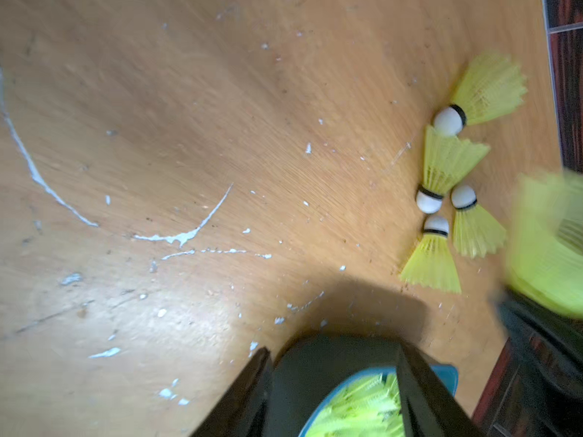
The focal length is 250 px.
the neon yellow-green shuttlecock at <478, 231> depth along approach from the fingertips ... 8.0 inches.
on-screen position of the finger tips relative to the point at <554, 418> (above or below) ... Above.
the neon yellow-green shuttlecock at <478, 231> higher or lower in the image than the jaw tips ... Higher.
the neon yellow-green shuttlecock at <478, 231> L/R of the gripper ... Right.
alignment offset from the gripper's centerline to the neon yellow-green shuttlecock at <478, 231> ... 7.3 inches to the right; 2.6 inches down.
